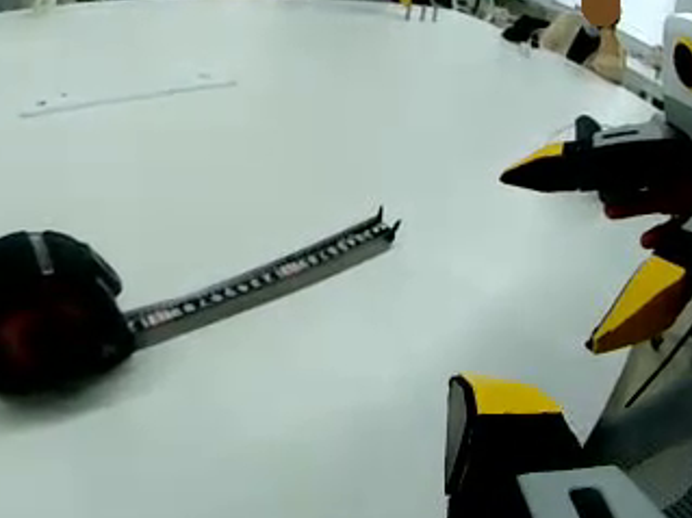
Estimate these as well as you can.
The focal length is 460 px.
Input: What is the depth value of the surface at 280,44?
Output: 815 millimeters
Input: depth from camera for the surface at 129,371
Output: 245 millimeters
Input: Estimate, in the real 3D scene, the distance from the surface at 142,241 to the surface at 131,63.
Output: 426 millimeters
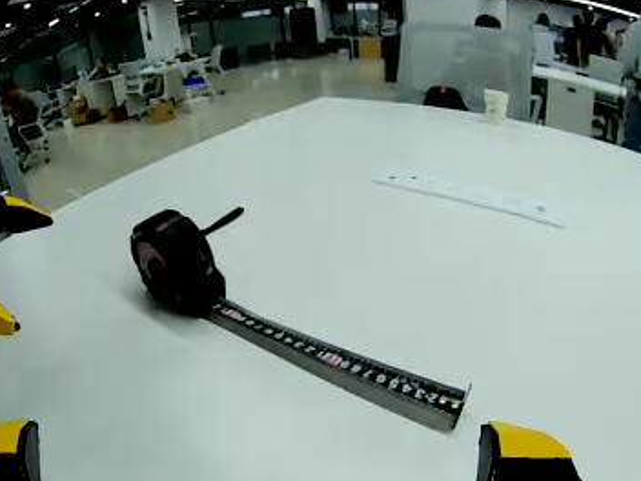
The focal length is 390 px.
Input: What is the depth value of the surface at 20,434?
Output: 71 millimeters
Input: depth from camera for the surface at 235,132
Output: 848 millimeters
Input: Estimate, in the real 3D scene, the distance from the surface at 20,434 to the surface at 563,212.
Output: 582 millimeters
